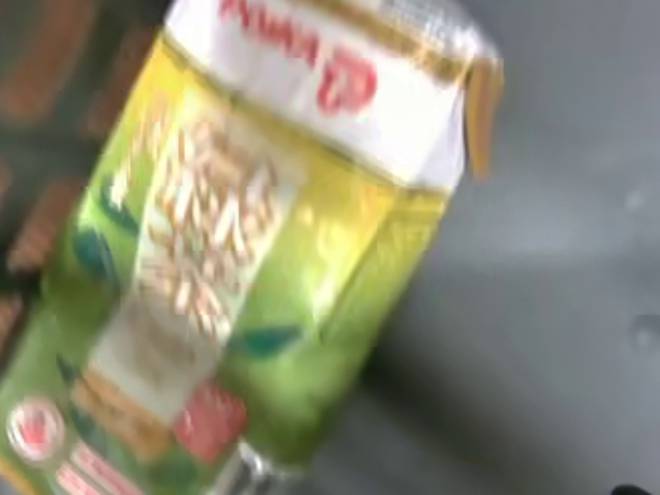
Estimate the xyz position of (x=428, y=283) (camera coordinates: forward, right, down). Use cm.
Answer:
(14.9, 2.1, 0.8)

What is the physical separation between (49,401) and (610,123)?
0.133 metres

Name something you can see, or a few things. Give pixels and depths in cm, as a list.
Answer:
- carton (249, 231): 11.6 cm

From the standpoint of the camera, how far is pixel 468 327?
0.486 ft

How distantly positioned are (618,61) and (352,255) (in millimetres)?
69

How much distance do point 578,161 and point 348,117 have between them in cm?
5.8

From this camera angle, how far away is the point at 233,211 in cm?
11.6

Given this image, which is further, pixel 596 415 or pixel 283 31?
pixel 596 415

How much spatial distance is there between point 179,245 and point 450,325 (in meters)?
0.064

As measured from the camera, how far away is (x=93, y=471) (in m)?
0.134

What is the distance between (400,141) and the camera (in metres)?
0.105

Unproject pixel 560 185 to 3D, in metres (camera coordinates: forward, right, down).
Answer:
(0.141, 0.047, -0.012)

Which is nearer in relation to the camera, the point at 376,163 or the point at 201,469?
the point at 376,163

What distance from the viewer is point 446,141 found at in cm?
10.9

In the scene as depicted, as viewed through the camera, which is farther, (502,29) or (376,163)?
(502,29)

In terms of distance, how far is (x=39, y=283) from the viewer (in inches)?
5.87

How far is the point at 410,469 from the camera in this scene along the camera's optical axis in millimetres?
154

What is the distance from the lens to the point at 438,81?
10.4 cm
